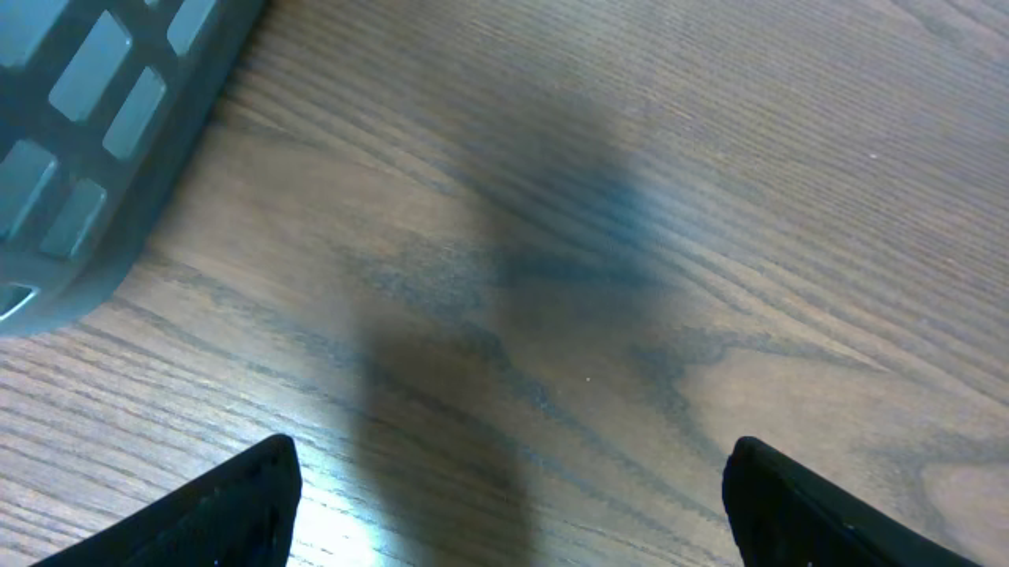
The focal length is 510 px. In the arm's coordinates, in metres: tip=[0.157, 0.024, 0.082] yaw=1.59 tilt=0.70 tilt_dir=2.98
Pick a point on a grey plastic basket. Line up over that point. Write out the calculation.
Grey plastic basket: at (95, 142)
Where the gripper would land: (466, 436)
Error right in the picture ≈ -0.105 m
Error up in the picture ≈ 0.076 m
Picture right, in the arm's axes = (cos(yaw), sin(yaw)) = (cos(1.59), sin(1.59)) = (-0.019, 1.000)
Picture up, in the arm's axes = (-sin(yaw), cos(yaw)) = (-1.000, -0.019)
Move = error right · picture right + error up · picture up = -0.105 · (-0.019, 1.000) + 0.076 · (-1.000, -0.019) = (-0.074, -0.106) m
Goal = tip + move = (0.157, 0.024) + (-0.074, -0.106) = (0.083, -0.082) m
Length of the move = √((-0.074)² + (-0.106)²) = 0.129 m
Lined up before the move (within 0.02 m)? 0.129 ≥ 0.02, so no
